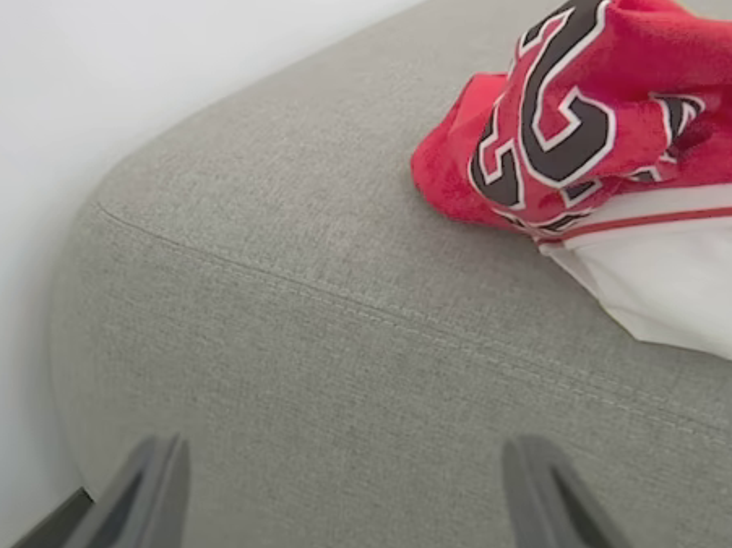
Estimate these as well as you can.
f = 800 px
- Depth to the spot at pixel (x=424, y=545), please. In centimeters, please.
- 37.4 cm
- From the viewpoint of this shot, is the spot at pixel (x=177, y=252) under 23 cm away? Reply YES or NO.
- NO
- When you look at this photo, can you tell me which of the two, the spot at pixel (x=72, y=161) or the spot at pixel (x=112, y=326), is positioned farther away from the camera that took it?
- The spot at pixel (x=72, y=161)
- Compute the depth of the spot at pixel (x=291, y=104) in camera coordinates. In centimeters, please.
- 50.1 cm
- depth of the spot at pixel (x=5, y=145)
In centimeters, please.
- 46.3 cm
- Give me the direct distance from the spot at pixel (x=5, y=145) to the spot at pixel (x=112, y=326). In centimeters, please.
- 13.0 cm
